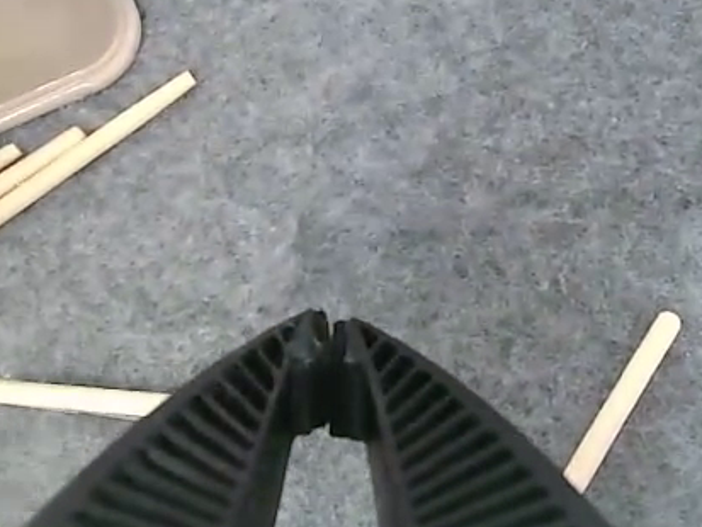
(1) How far off is the surface at (x=408, y=410) from whoever took this picture? Roughly is fine. Write numbers in words.
Solution: one hundred eight millimetres
(2) Estimate how far from the lens the surface at (x=291, y=498) is. Roughly is fine. Write numbers in words.
Solution: one hundred eighty-three millimetres
(3) camera to the surface at (x=226, y=286) distance pls
Roughly is fine. Write numbers in words.
Solution: one hundred ninety-eight millimetres
(4) Estimate the real-world distance between the surface at (x=291, y=498) and the surface at (x=55, y=62). Roughly is fine. Write numbers in words.
Solution: one hundred twenty-seven millimetres
